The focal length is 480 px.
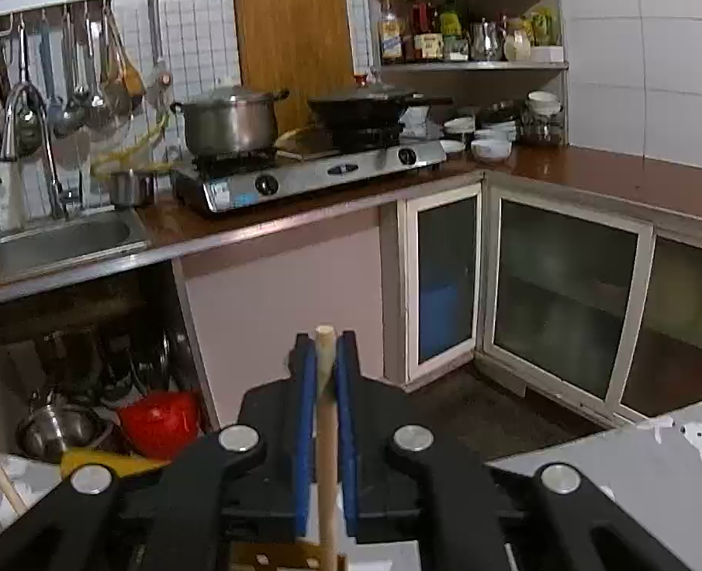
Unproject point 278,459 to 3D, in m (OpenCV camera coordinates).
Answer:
(-0.013, 0.032, 0.083)

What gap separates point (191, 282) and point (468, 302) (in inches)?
35.31

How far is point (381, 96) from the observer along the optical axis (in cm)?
122.9

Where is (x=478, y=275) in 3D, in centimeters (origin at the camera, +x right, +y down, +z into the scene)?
(40.2, -2.7, 147.7)

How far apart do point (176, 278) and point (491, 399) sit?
3.544ft

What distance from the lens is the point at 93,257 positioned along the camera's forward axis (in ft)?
2.79

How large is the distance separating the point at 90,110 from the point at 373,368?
1130 mm

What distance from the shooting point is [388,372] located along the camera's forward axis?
4.878 ft

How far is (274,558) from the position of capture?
188 mm

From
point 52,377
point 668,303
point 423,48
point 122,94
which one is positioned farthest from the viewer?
point 423,48

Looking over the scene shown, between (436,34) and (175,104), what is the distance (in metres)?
0.98

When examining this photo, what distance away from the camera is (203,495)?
0.225ft

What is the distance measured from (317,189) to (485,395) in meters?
0.91

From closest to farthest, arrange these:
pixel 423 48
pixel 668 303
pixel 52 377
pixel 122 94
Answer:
pixel 668 303, pixel 122 94, pixel 52 377, pixel 423 48

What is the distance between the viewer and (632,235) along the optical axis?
100.7cm

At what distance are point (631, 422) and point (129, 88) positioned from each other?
1.71 m

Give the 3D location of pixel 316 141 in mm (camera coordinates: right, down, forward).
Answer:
(-101, -433, 1395)

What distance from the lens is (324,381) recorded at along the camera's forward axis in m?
0.12

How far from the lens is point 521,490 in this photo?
7.6 centimetres

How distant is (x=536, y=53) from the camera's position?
148.4cm

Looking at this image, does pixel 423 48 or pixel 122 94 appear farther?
pixel 423 48

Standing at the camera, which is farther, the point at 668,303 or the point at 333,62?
the point at 333,62
